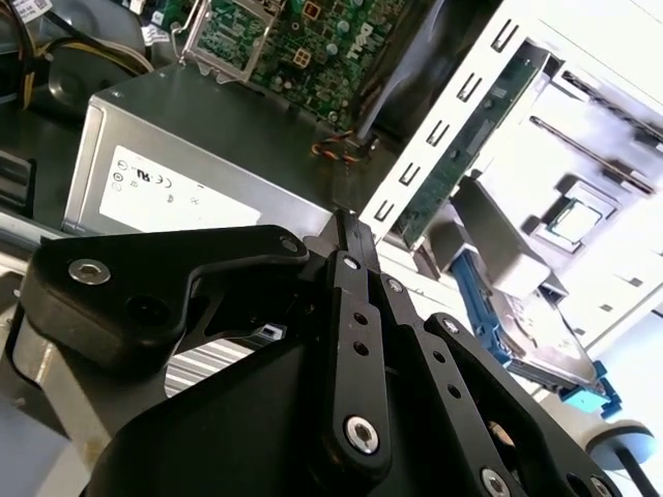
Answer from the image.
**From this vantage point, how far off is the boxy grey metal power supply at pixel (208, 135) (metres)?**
Estimated at 0.22 m.

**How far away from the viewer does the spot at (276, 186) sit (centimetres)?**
Close to 21 cm.

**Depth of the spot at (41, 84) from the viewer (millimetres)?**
I'd say 317 mm.

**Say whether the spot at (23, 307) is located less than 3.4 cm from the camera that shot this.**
No.

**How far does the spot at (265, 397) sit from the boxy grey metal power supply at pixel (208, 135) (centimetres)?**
Around 18 cm.

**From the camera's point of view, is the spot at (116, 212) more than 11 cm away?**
Yes.

